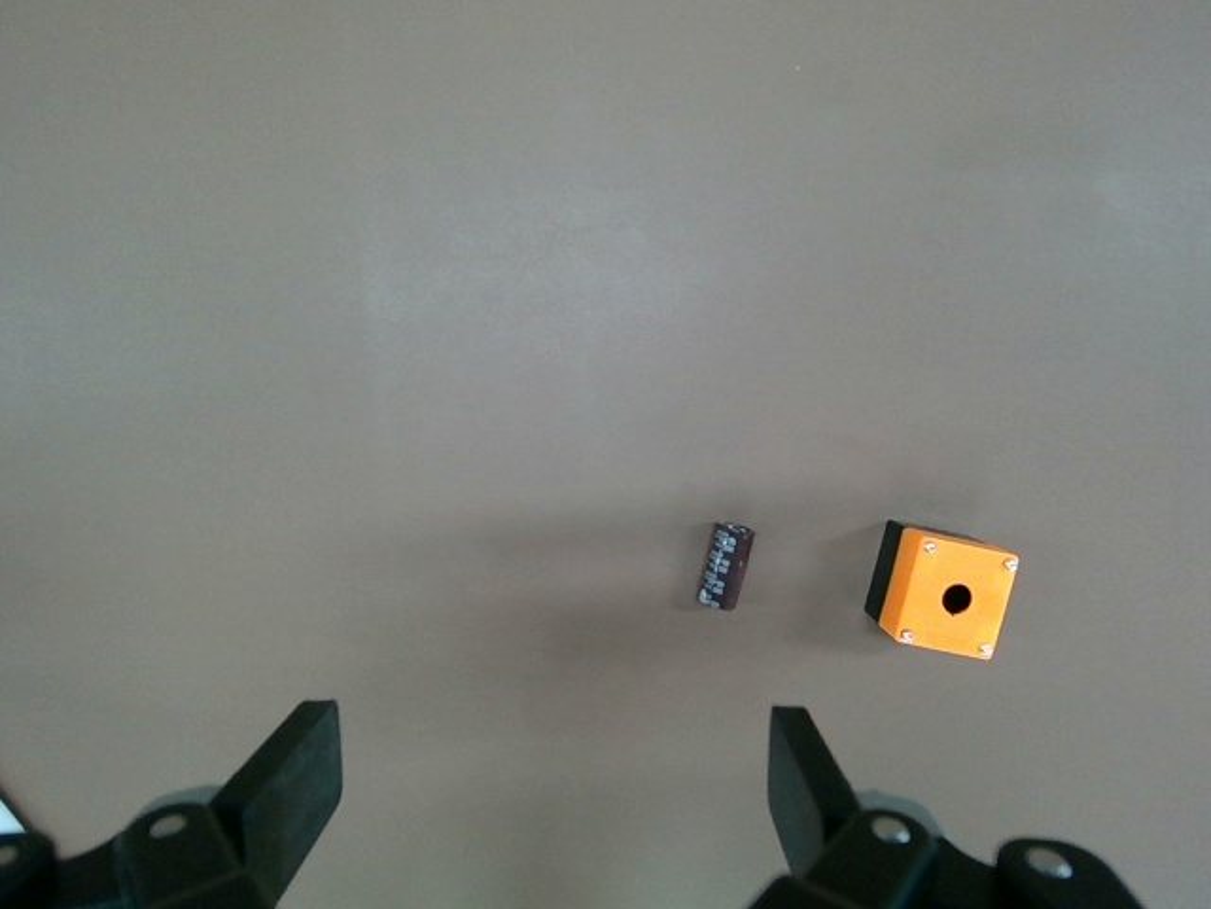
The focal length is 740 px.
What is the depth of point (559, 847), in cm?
59.2
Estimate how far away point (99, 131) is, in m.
0.522
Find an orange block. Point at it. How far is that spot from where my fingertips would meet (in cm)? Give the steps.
Where the fingertips would meet: pixel (562, 724), depth ≈ 16.4 cm
Orange block: pixel (939, 586), depth ≈ 50.4 cm
Forward = object depth - fingertip depth = 50.4 - 16.4 = 34.0 cm
Right of the fingertips ≈ 23.8 cm
Down from the fingertips ≈ 2.9 cm
Distance = sqrt(forward^2 + right^2 + down^2) = sqrt(34.0^2 + 23.8^2 + 2.9^2) = 41.6 cm
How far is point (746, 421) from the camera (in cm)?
55.1
